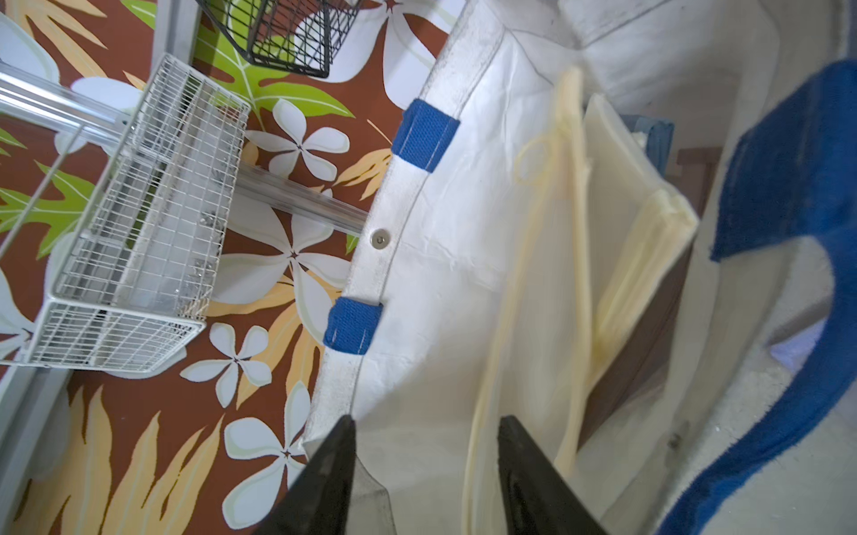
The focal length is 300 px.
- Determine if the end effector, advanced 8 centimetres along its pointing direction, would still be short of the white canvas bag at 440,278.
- Yes
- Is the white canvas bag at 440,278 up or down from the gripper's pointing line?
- Down
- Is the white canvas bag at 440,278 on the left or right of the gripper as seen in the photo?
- Right
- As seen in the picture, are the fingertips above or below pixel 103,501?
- Above
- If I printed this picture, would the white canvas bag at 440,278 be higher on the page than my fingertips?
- Yes
